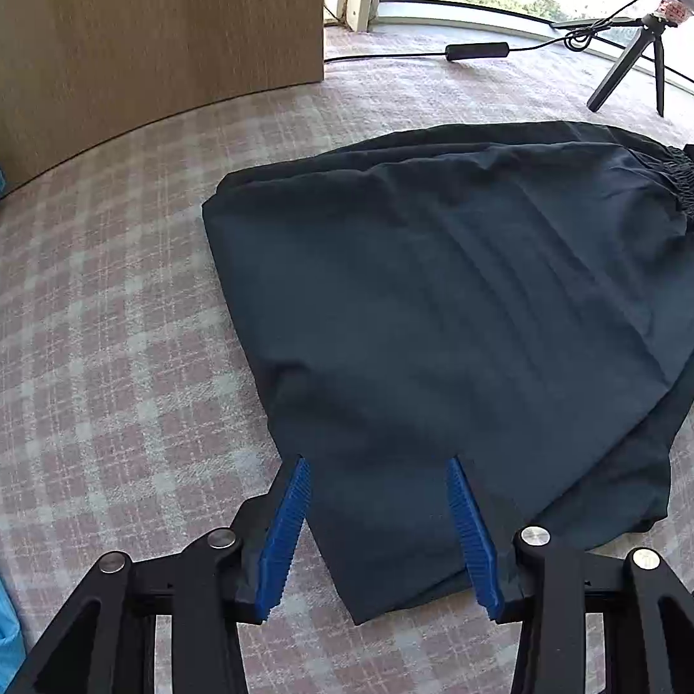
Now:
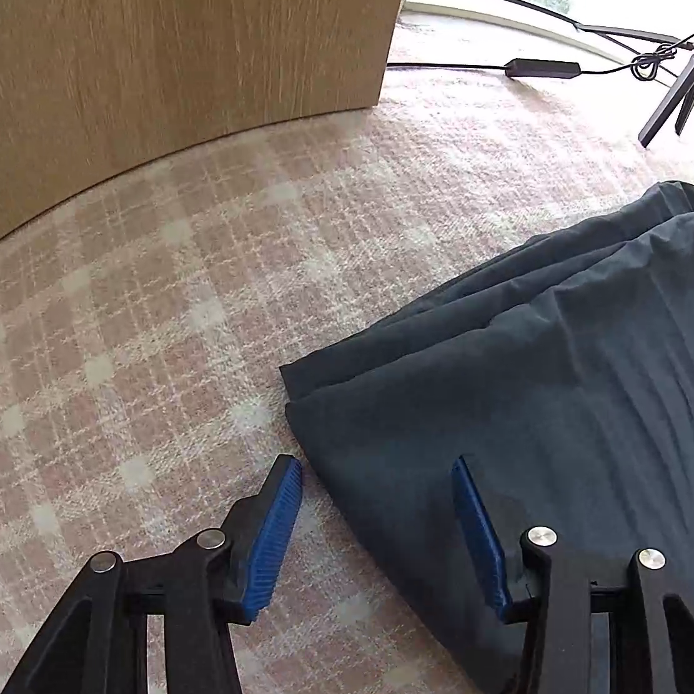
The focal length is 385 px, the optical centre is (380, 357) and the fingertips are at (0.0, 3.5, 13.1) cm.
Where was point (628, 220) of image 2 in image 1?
[504, 134]
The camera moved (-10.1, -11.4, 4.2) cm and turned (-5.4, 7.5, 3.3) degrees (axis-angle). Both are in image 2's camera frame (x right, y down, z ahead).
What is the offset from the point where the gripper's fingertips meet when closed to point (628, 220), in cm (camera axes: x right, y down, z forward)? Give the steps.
Same point in image 1: (504, 134)
Lens distortion: too large to triangulate
Depth ≈ 21.3 cm
Right of the camera ≈ 17.2 cm
Down from the camera ≈ -9.5 cm
Offset = (right, down, depth) - fingertips = (17.2, -9.5, 21.3) - (0.0, 3.5, 13.1) = (17.2, -13.0, 8.2) cm
Would the fingertips close on that exact spot? no
